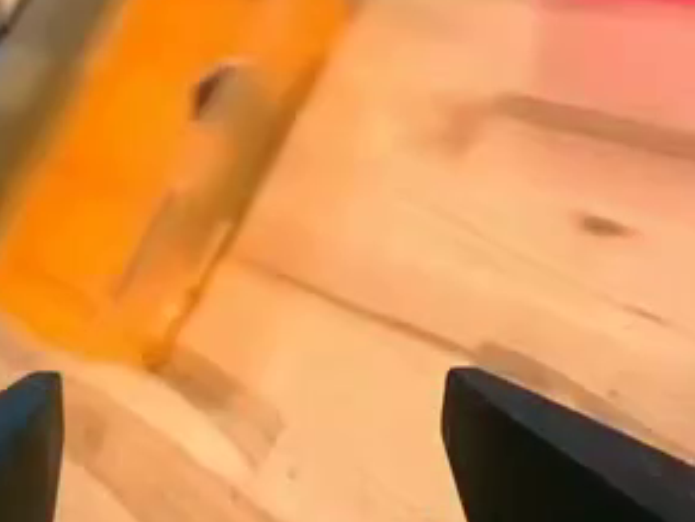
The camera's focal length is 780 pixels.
What is the Euclidean distance between the surface at <220, 460> and the surface at <583, 37>? Measure in cm. Number only.
Answer:
26
please estimate depth for the surface at <474, 78>
Measure in cm. Number only.
Answer:
39
Which is closer to the camera if you compare the surface at <592, 369> and the surface at <583, 37>?
Answer:
surface at <592, 369>
At what distance from the camera does the surface at <506, 95> appear? Measure in cm. Number only.
Answer:
38
Depth to the surface at <539, 109>, please. Measure in cm. Number only.
Answer:
37
Tell me how far it is between the surface at <474, 78> and the surface at <506, 95>. Measure in cm. Number only.
Answer:
2
What distance is the surface at <107, 407> from the camera at? Measure in cm. Number only.
Answer:
41
How far off is the surface at <220, 460> from whoever took this picture? Measure in cm. Number only.
Answer:
37
